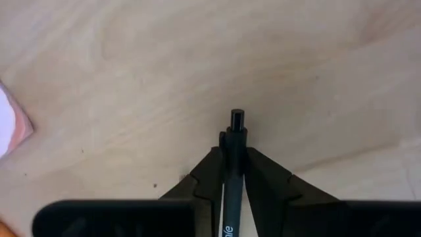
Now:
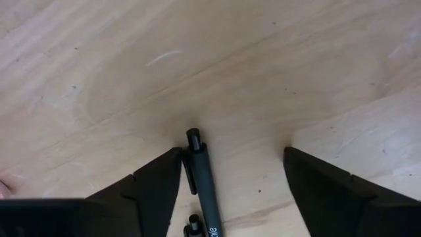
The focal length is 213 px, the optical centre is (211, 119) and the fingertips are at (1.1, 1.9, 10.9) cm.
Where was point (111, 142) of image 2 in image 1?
[116, 81]
